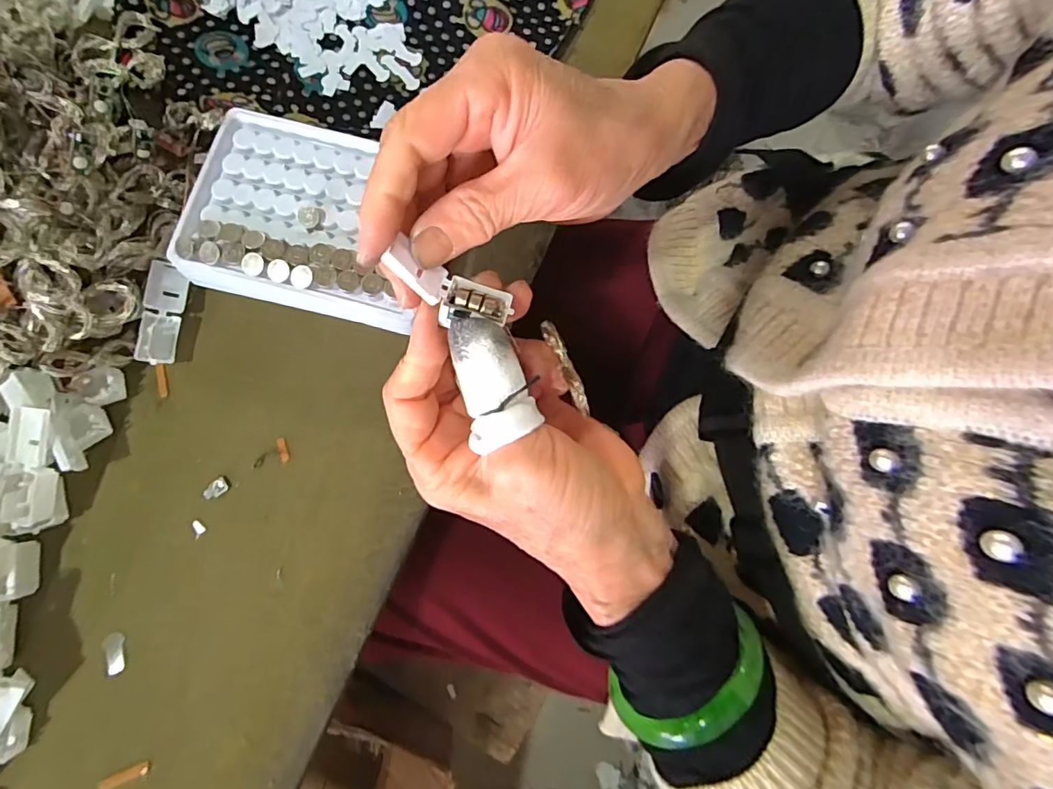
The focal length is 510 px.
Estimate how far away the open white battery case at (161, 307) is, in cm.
27.9
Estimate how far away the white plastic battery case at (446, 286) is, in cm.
19.8
